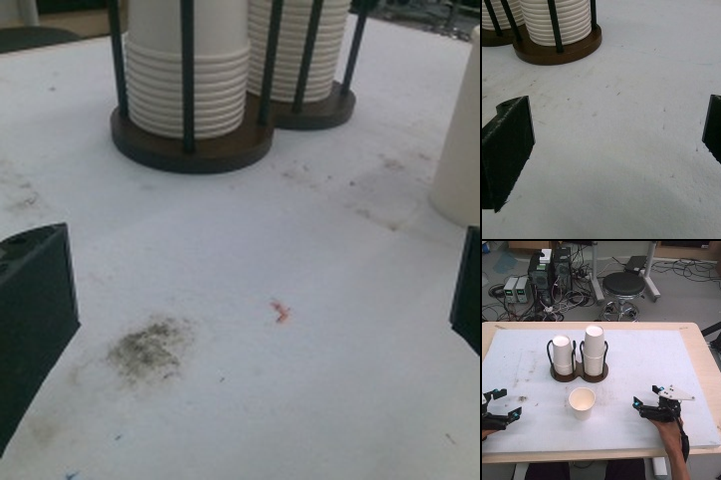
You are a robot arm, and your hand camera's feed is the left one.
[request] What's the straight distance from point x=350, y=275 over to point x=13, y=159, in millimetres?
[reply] Around 200 millimetres.
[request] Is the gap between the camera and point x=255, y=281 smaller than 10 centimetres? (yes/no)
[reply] no
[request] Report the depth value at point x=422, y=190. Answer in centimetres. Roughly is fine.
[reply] 27 centimetres, roughly.
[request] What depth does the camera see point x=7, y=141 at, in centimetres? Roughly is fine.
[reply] Roughly 26 centimetres.
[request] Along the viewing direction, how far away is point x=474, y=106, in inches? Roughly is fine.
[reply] Its depth is about 8 inches.
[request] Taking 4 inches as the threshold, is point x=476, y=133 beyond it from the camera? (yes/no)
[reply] yes
